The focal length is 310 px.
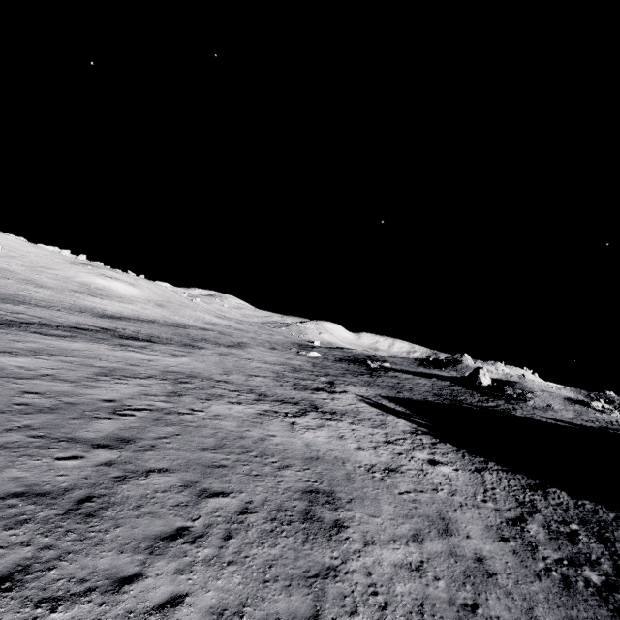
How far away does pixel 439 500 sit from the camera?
14.6 meters

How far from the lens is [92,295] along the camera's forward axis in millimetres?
63812

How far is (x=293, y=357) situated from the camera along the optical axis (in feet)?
196

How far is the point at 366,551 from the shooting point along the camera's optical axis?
970 centimetres

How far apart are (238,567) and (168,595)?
177cm

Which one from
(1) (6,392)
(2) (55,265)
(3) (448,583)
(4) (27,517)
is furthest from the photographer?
(2) (55,265)

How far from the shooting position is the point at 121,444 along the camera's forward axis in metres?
12.2

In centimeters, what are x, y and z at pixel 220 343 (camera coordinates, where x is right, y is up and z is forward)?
(-1515, -565, 5241)

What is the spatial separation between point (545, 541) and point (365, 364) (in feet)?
189

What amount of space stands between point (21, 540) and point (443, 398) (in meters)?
44.4

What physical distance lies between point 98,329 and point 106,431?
27.2 m

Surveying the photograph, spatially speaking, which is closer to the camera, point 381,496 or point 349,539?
point 349,539

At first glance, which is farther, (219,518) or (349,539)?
(349,539)

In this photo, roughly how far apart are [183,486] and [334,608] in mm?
5902

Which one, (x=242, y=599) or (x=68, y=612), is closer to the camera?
(x=68, y=612)

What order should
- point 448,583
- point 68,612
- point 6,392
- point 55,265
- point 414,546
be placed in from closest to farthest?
point 68,612 < point 448,583 < point 414,546 < point 6,392 < point 55,265

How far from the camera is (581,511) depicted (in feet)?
53.8

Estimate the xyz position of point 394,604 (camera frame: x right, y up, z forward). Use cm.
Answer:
(217, -756, 795)

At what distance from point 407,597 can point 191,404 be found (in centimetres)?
1446

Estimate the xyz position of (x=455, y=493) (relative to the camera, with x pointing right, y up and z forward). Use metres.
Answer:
(7.43, -9.36, 15.80)

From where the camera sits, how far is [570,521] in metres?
15.3

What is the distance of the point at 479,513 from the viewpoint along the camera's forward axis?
1420 centimetres

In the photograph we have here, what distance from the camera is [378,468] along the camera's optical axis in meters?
16.6
